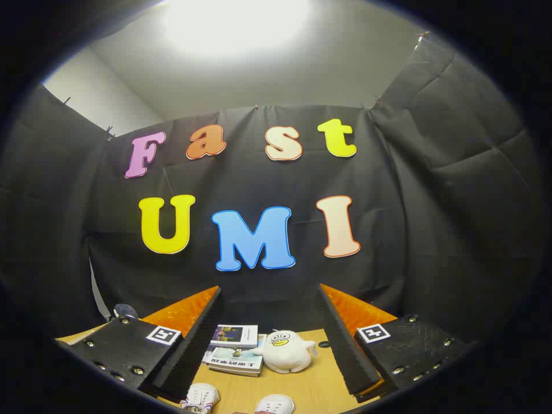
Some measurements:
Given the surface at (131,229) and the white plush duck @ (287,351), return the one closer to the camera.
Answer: the white plush duck @ (287,351)
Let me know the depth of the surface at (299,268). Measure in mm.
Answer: approximately 793 mm
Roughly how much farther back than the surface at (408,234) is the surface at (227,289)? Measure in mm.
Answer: approximately 118 mm
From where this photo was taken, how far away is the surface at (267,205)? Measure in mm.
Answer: approximately 876 mm
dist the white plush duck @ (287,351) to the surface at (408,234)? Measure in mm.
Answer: approximately 691 mm
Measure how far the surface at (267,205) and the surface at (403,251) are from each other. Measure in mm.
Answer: approximately 675 mm
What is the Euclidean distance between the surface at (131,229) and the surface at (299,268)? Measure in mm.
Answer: approximately 952 mm
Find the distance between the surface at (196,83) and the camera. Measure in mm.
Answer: approximately 2021 mm
